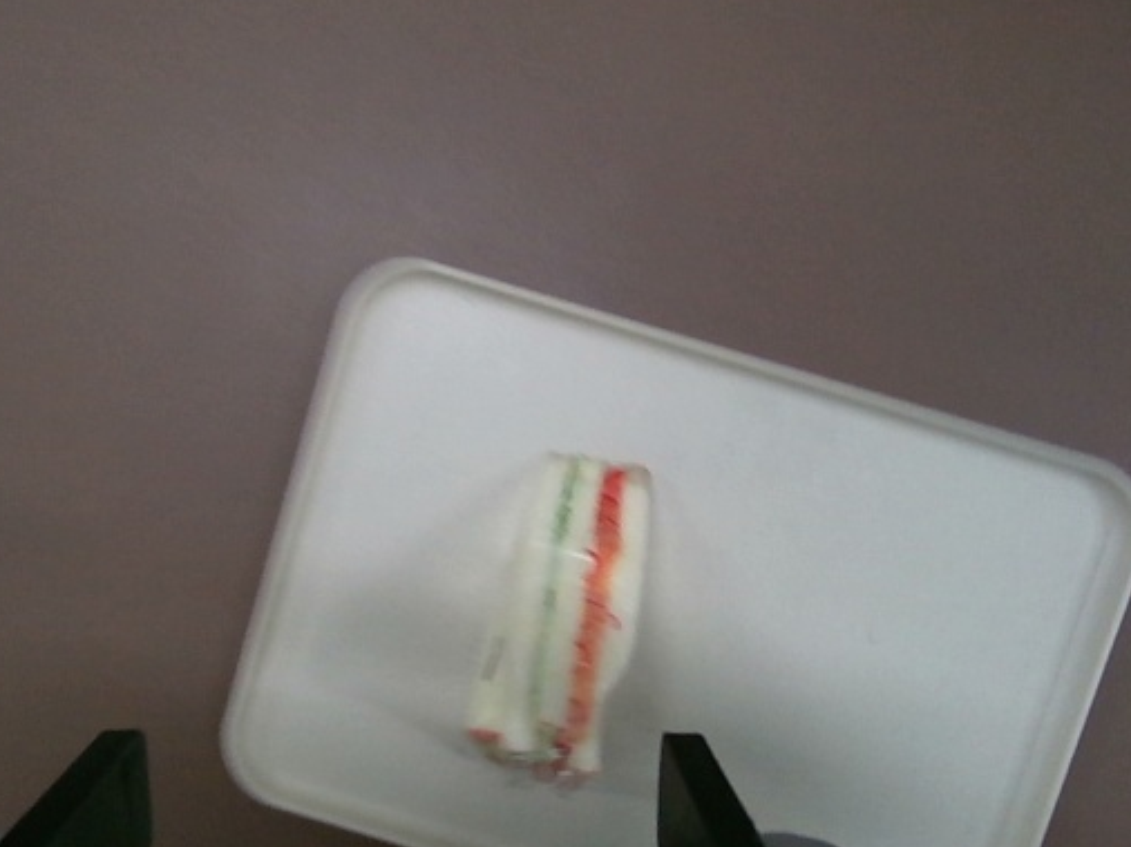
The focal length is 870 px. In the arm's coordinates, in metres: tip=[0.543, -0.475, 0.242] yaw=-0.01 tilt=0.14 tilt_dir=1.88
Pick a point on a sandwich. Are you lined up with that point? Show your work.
Sandwich: at (568, 615)
Spot straight below the gripper: (471, 560)
Offset right in the image ~ 0.042 m
Offset up in the image ~ -0.018 m
Image right, in the arm's axes = (cos(yaw), sin(yaw)) = (cos(-0.01), sin(-0.01)) = (1.000, -0.010)
Image up, in the arm's axes = (-sin(yaw), cos(yaw)) = (0.010, 1.000)
Move = offset right * image right + offset up * image up = 0.042 * (1.000, -0.010) + (-0.018) * (0.010, 1.000) = (0.042, -0.018) m
New position = tip + move = (0.543, -0.475) + (0.042, -0.018) = (0.585, -0.493) m
Distance to move = sqrt(0.042**2 + (-0.018)**2) = 0.046 m
Lined up (within 0.02 m)? 0.046 >= 0.02, so no
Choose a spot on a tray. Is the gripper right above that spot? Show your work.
Tray: at (828, 588)
Spot straight below the gripper: (471, 560)
Offset right in the image ~ 0.165 m
Offset up in the image ~ -0.015 m
Image right, in the arm's axes = (cos(yaw), sin(yaw)) = (cos(-0.01), sin(-0.01)) = (1.000, -0.010)
Image up, in the arm's axes = (-sin(yaw), cos(yaw)) = (0.010, 1.000)
Move = offset right * image right + offset up * image up = 0.165 * (1.000, -0.010) + (-0.015) * (0.010, 1.000) = (0.165, -0.017) m
New position = tip + move = (0.543, -0.475) + (0.165, -0.017) = (0.708, -0.492) m
Distance to move = sqrt(0.165**2 + (-0.017)**2) = 0.166 m
Lined up (within 0.02 m)? 0.166 >= 0.02, so no
